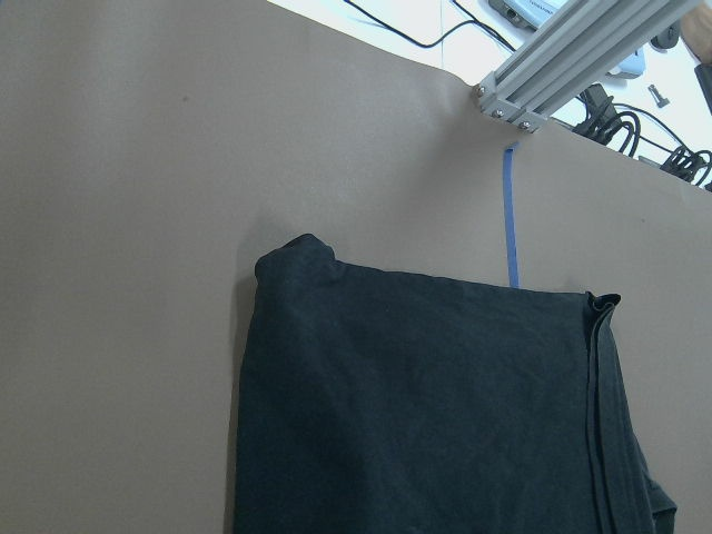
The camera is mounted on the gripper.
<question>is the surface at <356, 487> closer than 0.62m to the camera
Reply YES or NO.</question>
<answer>YES</answer>
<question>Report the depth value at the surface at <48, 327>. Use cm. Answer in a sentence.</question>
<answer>In this image, the depth of the surface at <48, 327> is roughly 27cm.</answer>
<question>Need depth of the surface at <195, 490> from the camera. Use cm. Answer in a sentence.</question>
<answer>From where the picture was taken, the surface at <195, 490> is about 27cm away.</answer>
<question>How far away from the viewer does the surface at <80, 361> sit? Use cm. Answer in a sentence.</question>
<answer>The camera sees the surface at <80, 361> at a depth of 27cm.</answer>
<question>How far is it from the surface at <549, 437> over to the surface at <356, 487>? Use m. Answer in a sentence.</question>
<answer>The distance from the surface at <549, 437> to the surface at <356, 487> is 0.17m.</answer>
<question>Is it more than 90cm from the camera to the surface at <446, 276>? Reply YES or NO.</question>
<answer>NO</answer>
